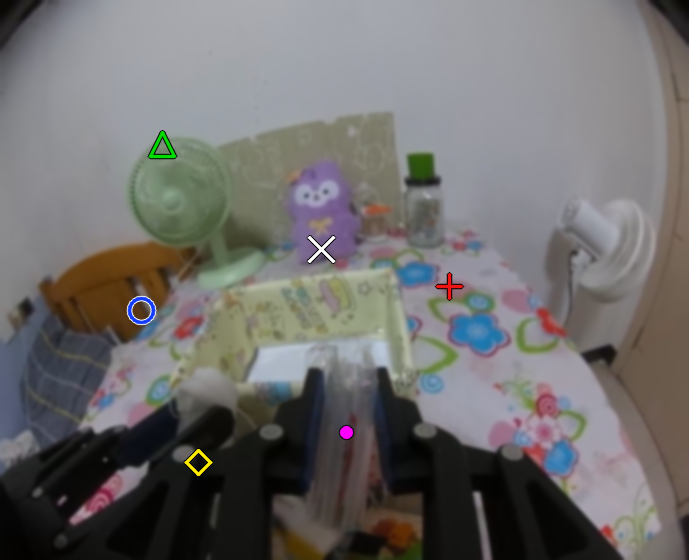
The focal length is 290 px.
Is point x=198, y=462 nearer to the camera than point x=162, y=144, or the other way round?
point x=198, y=462
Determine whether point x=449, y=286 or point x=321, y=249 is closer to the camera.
point x=449, y=286
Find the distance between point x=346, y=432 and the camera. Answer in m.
0.115 m
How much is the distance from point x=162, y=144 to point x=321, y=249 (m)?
0.375 m
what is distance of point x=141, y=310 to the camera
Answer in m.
0.810 m
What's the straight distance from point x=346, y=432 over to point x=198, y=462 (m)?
0.072 m
